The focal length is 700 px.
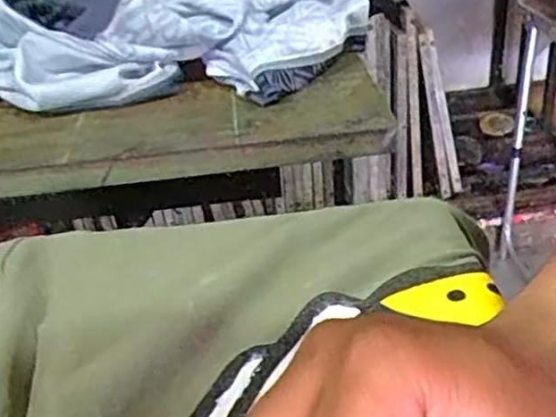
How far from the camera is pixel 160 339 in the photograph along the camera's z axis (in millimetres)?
270

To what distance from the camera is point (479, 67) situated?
2655 mm

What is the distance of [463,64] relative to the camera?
8.416 feet

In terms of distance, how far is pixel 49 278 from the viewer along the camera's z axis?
0.991 ft

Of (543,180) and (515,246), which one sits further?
(543,180)

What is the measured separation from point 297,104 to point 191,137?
0.263 feet

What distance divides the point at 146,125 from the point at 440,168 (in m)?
1.66

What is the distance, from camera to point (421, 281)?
29.2cm

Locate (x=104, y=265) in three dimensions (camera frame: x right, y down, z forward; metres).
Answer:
(-0.078, 0.026, 0.320)

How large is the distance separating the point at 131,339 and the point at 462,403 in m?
0.15

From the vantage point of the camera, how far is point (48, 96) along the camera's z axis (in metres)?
0.49

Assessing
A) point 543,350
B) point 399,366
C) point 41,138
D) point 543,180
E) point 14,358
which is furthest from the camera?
point 543,180

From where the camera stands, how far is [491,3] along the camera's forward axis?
8.094 feet

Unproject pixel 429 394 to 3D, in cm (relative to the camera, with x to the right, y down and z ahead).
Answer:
(3.5, 4.3, 16.0)

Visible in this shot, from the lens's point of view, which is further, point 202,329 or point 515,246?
point 515,246

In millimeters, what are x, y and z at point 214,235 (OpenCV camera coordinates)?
(-31, 13, 343)

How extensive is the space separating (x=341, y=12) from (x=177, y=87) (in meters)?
0.14

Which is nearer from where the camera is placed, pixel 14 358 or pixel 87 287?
pixel 14 358

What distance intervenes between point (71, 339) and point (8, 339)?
0.077ft

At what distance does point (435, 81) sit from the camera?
1.88 meters

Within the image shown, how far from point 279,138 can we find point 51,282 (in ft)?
0.60

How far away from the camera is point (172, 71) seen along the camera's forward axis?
514 millimetres

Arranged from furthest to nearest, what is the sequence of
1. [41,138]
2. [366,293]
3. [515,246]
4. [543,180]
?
[543,180] > [515,246] > [41,138] > [366,293]
